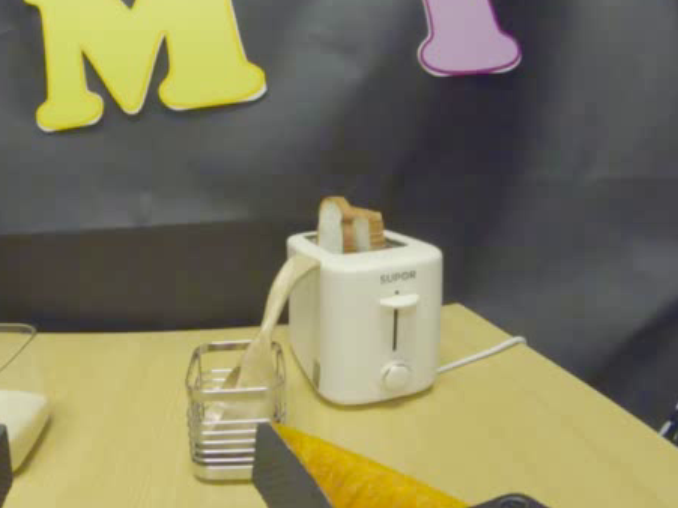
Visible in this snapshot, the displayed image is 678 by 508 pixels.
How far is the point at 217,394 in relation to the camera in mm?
354

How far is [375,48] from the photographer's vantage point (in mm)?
647

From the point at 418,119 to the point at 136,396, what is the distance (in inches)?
21.23

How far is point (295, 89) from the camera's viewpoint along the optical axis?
0.649 m

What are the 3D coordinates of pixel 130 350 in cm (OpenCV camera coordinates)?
(-27.2, 14.9, 61.1)

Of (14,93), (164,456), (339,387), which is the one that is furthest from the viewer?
(14,93)

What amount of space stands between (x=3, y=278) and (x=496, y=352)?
28.97 inches

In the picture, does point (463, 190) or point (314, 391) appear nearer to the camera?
point (314, 391)

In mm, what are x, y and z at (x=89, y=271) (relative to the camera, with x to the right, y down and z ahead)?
(-362, 28, 662)

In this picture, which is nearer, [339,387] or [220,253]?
[339,387]

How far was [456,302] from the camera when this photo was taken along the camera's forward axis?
2.414 feet

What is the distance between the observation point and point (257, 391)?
35.8cm

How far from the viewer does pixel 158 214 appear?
2.161 feet

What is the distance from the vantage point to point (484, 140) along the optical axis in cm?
68.7

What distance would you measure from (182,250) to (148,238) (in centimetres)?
5.4

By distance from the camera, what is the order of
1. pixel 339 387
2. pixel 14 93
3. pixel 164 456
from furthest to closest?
pixel 14 93 > pixel 339 387 > pixel 164 456

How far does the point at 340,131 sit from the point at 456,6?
28.7 centimetres

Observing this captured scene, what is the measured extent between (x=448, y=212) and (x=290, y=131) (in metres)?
0.255

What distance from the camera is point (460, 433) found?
41.7 cm

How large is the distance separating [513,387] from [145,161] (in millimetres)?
576

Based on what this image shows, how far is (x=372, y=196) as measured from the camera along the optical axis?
68.7cm

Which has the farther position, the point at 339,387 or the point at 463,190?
the point at 463,190

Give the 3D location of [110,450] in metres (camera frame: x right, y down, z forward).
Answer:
(-0.183, 0.198, 0.369)
